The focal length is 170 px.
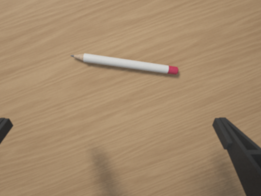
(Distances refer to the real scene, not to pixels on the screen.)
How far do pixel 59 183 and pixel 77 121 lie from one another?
0.234 ft

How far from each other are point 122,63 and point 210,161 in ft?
0.47

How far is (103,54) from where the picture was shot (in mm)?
153

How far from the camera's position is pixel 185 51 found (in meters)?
0.16

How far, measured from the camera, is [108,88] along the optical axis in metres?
0.16

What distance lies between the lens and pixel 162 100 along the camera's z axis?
0.17 m

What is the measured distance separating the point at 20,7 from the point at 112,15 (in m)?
0.07

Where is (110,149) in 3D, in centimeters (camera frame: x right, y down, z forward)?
(-2.1, 5.1, 17.8)

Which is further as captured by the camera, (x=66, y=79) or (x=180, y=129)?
(x=180, y=129)

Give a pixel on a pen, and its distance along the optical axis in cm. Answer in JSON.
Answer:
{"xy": [127, 63], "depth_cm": 14.9}

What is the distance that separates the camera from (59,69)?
0.15 metres

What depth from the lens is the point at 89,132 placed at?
0.561 ft

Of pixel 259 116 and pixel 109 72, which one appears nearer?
pixel 109 72

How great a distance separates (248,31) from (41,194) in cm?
25.9

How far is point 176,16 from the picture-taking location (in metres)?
0.15

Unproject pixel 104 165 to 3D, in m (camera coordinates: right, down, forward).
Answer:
(-0.027, 0.070, 0.182)

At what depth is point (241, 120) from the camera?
0.18m
